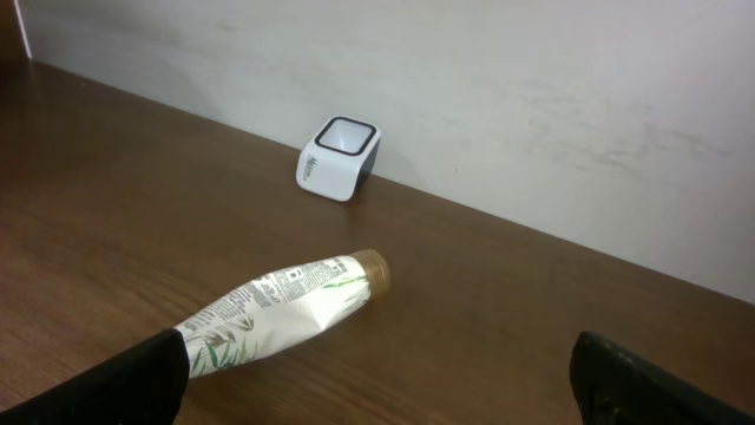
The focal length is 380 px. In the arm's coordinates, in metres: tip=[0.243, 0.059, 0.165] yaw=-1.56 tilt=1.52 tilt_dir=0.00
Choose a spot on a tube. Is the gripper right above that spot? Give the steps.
Tube: pixel (295, 301)
Going straight down, the gripper lands: below the picture
Gap right in the picture ≈ -0.037 m
Gap up in the picture ≈ 0.168 m
Picture right, in the arm's axes = (cos(yaw), sin(yaw)) = (cos(-1.56), sin(-1.56)) = (0.011, -1.000)
Picture up, in the arm's axes = (-sin(yaw), cos(yaw)) = (1.000, 0.011)
Move = gap right × picture right + gap up × picture up = -0.037 × (0.011, -1.000) + 0.168 × (1.000, 0.011) = (0.168, 0.039) m
Target = tip + move = (0.243, 0.059) + (0.168, 0.039) = (0.411, 0.098) m
Distance to move = √(0.168² + 0.039²) = 0.172 m
Lined up (within 0.02 m)? 0.172 ≥ 0.02, so no
